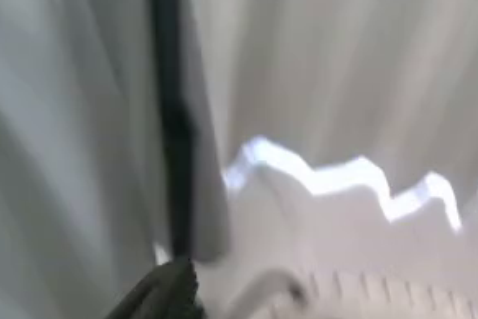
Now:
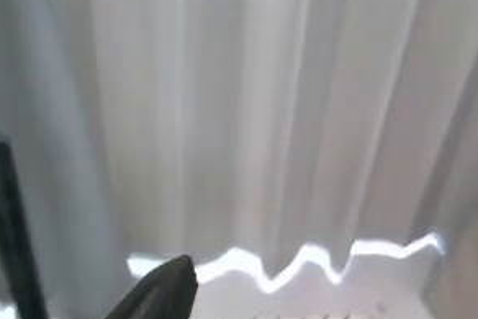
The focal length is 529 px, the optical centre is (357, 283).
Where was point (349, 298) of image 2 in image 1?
[465, 249]
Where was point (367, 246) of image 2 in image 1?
out of view
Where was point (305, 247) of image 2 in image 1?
[432, 176]
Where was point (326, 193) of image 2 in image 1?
[474, 137]
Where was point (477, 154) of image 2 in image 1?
out of view
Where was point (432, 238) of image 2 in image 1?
out of view
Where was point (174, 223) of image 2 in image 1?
[317, 122]
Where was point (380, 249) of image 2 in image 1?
out of view
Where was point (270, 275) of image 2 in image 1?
[392, 195]
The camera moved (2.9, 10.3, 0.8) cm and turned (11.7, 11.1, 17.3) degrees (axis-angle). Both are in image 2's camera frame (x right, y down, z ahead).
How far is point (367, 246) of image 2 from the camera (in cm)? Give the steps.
Same point in image 1: out of view, so can't triangulate
Depth ~ 149.7 cm
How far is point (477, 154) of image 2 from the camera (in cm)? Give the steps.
Same point in image 1: out of view, so can't triangulate
Depth ~ 138.9 cm
